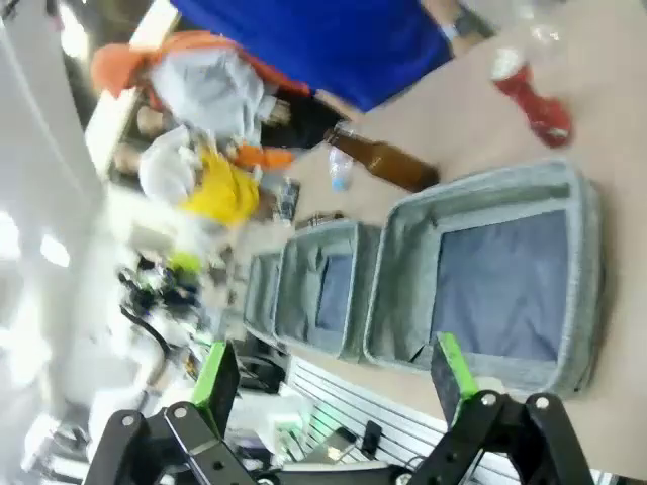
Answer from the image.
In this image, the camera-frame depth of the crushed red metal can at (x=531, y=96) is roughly 12.6 inches.
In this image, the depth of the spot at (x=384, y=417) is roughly 28.7 inches.
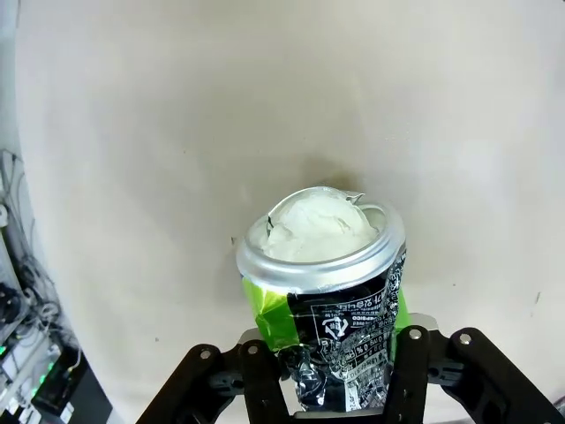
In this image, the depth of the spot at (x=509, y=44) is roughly 4.0 inches.
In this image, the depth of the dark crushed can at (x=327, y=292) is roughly 3.7 inches.
